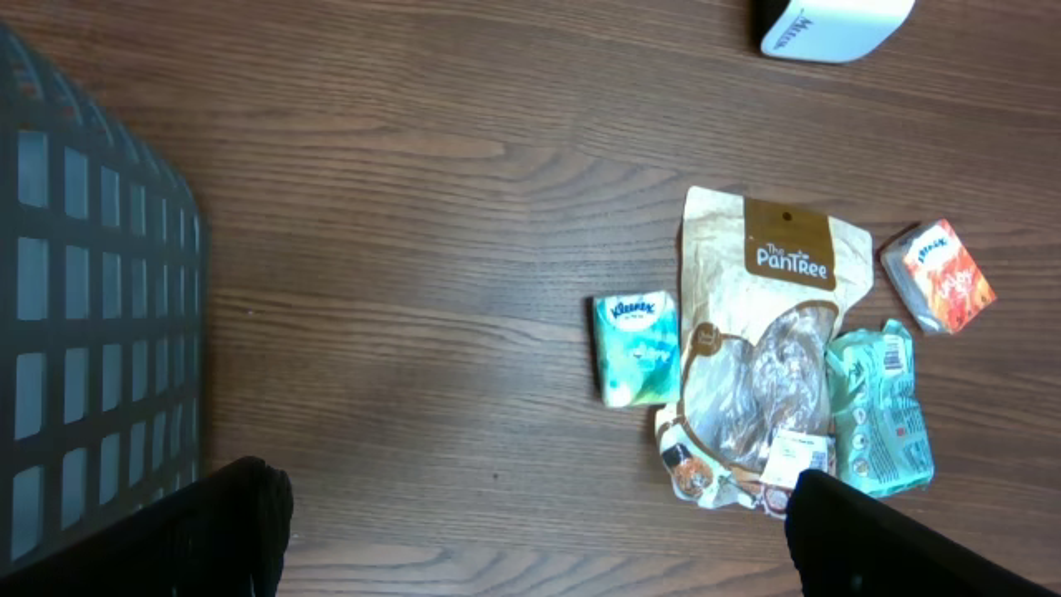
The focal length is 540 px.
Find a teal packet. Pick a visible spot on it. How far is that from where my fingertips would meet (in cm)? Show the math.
Where the fingertips would meet: pixel (528, 490), depth ~ 9.5 cm
Teal packet: pixel (886, 465), depth ~ 38.6 cm
Forward = object depth - fingertip depth = 38.6 - 9.5 = 29.1 cm
Right of the fingertips ~ 25.6 cm
Down from the fingertips ~ 8.6 cm
Distance = sqrt(forward**2 + right**2 + down**2) = sqrt(29.1**2 + 25.6**2 + 8.6**2) = 39.7 cm
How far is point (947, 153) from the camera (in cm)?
43.5
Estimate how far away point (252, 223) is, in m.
0.356
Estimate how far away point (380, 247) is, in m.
0.368
